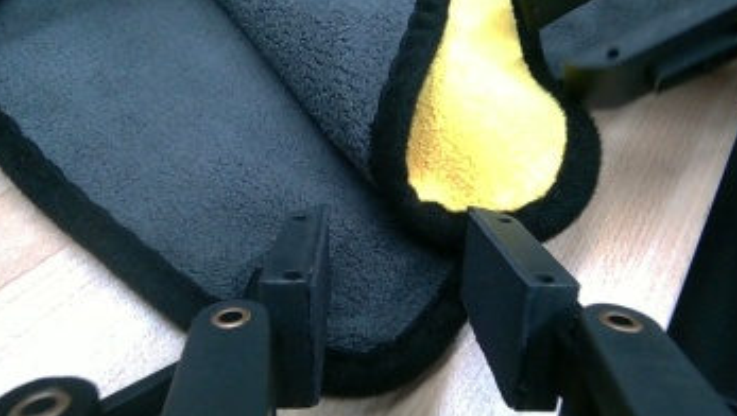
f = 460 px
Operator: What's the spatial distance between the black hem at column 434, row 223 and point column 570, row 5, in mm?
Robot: 93 mm
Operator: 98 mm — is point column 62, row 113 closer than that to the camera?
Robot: no
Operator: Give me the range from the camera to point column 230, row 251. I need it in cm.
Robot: 11 cm
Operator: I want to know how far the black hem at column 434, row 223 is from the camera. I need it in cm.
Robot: 12 cm
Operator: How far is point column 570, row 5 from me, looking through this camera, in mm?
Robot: 154 mm
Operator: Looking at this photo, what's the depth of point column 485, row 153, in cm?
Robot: 13 cm
